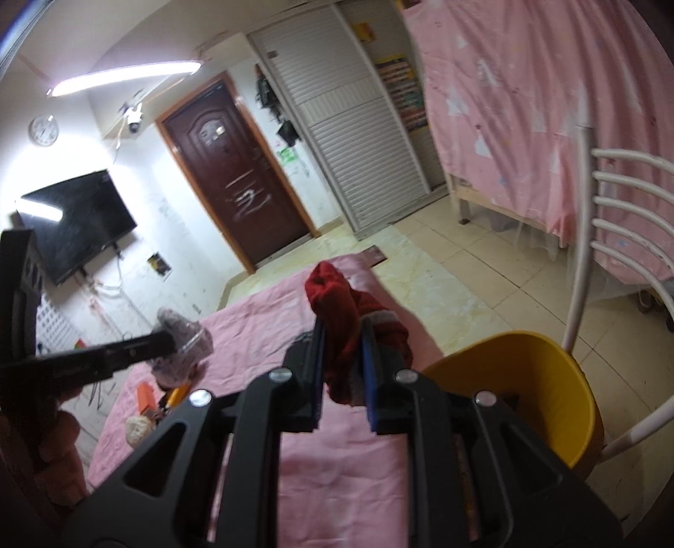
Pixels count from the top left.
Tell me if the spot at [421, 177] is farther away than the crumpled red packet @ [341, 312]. yep
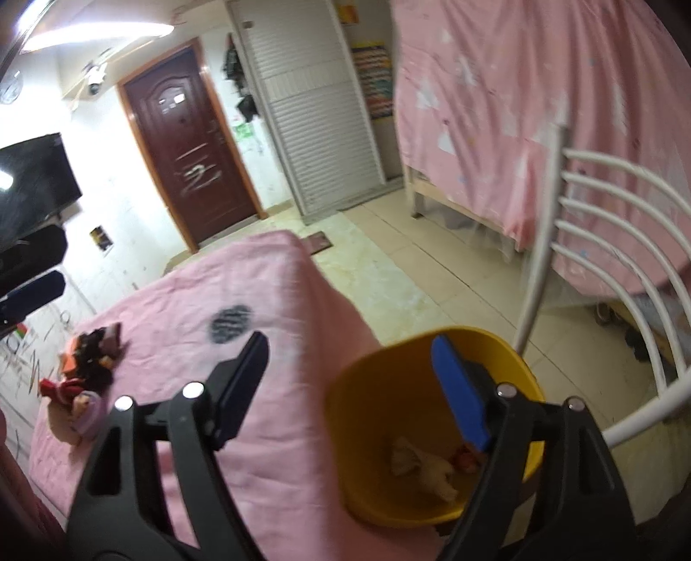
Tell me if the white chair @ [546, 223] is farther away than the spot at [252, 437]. yep
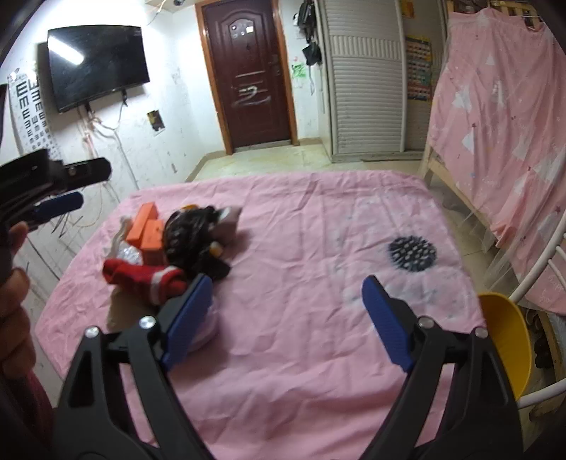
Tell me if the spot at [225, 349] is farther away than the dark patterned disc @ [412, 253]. nope
